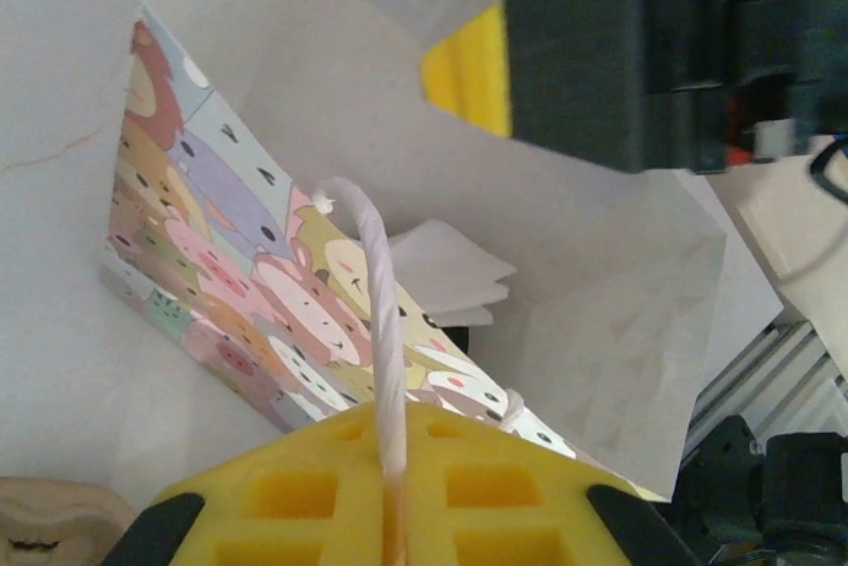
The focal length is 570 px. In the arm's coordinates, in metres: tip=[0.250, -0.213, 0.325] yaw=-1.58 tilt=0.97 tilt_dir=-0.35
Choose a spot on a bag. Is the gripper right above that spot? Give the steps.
Bag: pixel (280, 45)
Where the gripper would land: (172, 471)
Error right in the picture ≈ -0.001 m
Error up in the picture ≈ 0.176 m
Picture right, in the arm's axes = (cos(yaw), sin(yaw)) = (cos(-1.58), sin(-1.58)) = (-0.009, -1.000)
Picture up, in the arm's axes = (-sin(yaw), cos(yaw)) = (1.000, -0.009)
Move = error right × picture right + error up × picture up = -0.001 × (-0.009, -1.000) + 0.176 × (1.000, -0.009) = (0.176, -0.001) m
Target = tip + move = (0.250, -0.213) + (0.176, -0.001) = (0.426, -0.214) m
Distance to move = √(0.176² + (-0.001)²) = 0.176 m
Lined up (within 0.02 m)? 0.176 ≥ 0.02, so no
